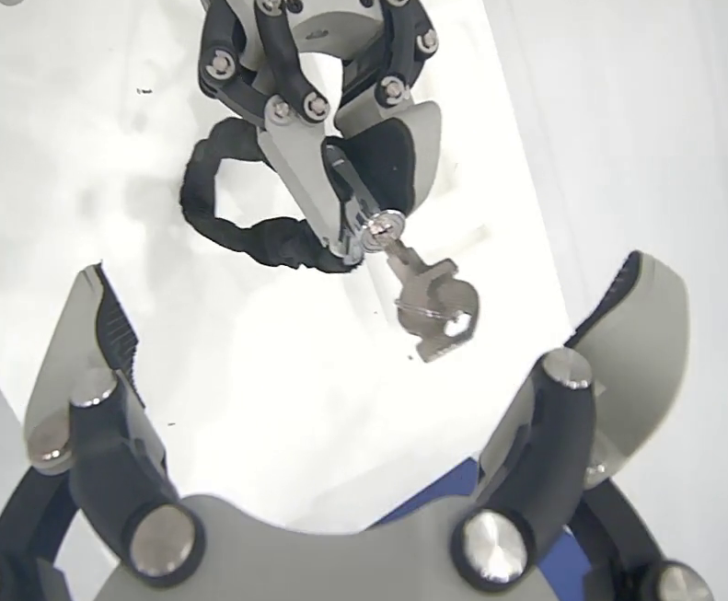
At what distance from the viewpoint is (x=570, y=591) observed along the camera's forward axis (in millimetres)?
483

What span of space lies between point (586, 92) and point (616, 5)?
0.324 metres

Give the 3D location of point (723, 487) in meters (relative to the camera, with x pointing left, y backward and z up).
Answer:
(-1.658, -2.092, -0.870)

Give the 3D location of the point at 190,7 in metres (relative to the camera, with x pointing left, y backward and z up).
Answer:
(0.158, -0.351, 0.260)

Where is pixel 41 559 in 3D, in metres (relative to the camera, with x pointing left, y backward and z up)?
(0.055, -0.075, -0.045)

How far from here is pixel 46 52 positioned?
1.038 ft

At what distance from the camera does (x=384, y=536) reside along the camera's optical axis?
0.208 ft

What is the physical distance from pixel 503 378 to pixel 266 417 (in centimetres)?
30.3

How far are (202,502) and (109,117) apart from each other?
0.389 m

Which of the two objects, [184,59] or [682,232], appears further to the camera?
[682,232]

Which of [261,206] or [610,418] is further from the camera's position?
[261,206]

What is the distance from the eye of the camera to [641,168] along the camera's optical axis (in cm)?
149.7

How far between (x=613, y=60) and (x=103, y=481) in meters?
1.744

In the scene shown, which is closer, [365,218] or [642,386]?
[642,386]

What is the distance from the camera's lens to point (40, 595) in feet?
0.228

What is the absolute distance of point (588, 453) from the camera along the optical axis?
7.4cm

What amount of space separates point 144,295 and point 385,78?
33.2cm

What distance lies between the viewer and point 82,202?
352 mm

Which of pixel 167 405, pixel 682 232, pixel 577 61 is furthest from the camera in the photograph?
pixel 682 232

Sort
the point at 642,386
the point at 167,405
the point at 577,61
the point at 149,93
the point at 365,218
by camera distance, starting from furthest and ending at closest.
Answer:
the point at 577,61 > the point at 167,405 > the point at 149,93 > the point at 365,218 > the point at 642,386

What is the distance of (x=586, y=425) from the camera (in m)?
0.074

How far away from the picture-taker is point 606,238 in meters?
1.484

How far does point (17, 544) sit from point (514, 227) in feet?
1.655
